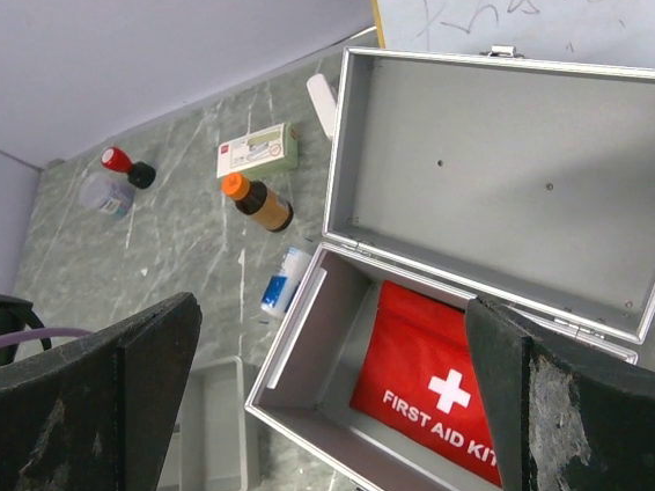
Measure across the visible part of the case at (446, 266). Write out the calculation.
Physical size ≈ 25.0 cm
Endpoints: (323, 232), (648, 324)
Apparent size = √((648 − 323)² + (324 − 232)²) = 338 px
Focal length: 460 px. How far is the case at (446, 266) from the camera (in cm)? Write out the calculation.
Distance from the camera = focal length × physical size / apparent size = 460 × 25.0 / 338 = 34.0 cm
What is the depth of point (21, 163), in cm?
89.0
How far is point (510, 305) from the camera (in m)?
0.33
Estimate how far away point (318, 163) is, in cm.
59.5
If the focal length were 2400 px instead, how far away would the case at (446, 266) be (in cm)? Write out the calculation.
Distance from the camera = focal length × physical size / apparent size = 2400 × 25.0 / 338 = 177.5 cm
